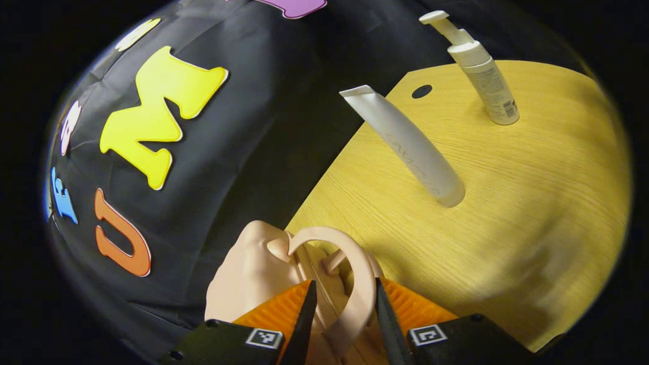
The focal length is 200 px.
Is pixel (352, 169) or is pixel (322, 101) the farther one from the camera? Pixel (322, 101).
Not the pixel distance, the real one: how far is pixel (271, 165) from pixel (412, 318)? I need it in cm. 48.1cm.
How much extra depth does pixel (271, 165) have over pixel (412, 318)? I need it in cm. 43.0cm.
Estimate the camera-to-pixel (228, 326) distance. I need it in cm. 5.2cm.
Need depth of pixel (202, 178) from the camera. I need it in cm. 44.9cm.
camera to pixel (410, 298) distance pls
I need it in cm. 8.3cm.
